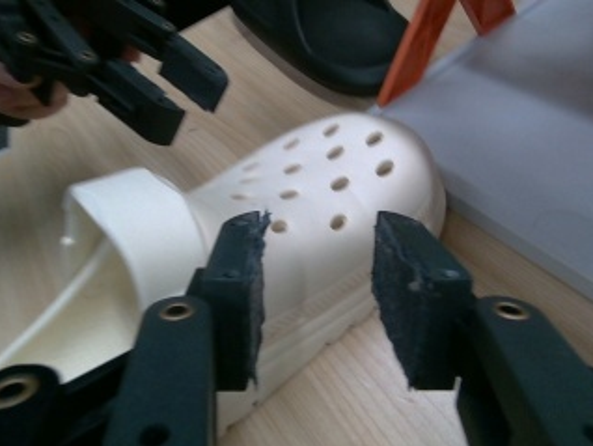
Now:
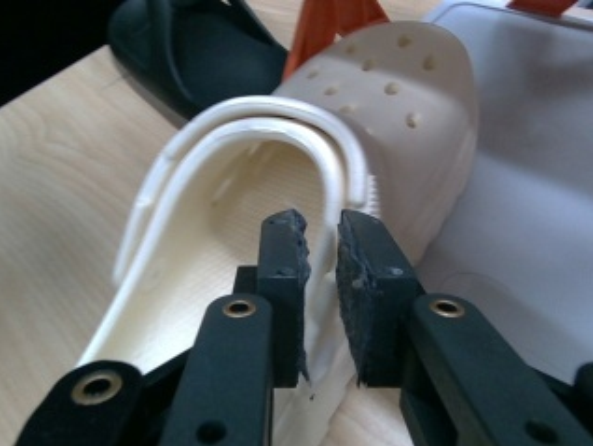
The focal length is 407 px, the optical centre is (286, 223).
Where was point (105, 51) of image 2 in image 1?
[227, 12]
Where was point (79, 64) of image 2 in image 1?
[204, 24]
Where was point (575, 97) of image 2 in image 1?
out of view
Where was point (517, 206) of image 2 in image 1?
out of view
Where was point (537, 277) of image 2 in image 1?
out of view
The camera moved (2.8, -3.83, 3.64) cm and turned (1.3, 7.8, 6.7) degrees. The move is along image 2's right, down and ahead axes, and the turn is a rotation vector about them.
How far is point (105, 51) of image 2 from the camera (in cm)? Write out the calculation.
In image 1: (227, 12)
Lens distortion: small
Without the rotation = (227, 12) rotated by (-1.3, -7.8, -6.7) degrees = (145, 28)
Parallax in x = 145 - 105 = 40 px
Pixels from centre = 145 - 286 = -141 px
Depth = (focal length × move right - pixels from centre × move ahead) / parallax = (407 × 2.8 - (-141) × 3.64) / 40 = (1139.6 - (-513.24)) / 40 = 1652.84 / 40 = 41.3 cm
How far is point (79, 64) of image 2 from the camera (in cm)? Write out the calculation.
In image 1: (204, 24)
Lens distortion: small
Without the rotation = (204, 24) rotated by (-1.3, -7.8, -6.7) degrees = (122, 42)
Parallax in x = 122 - 79 = 43 px
Pixels from centre = 122 - 286 = -164 px
Depth = (focal length × move right - pixels from centre × move ahead) / parallax = (407 × 2.8 - (-164) × 3.64) / 43 = (1139.6 - (-596.96)) / 43 = 1736.56 / 43 = 40.4 cm
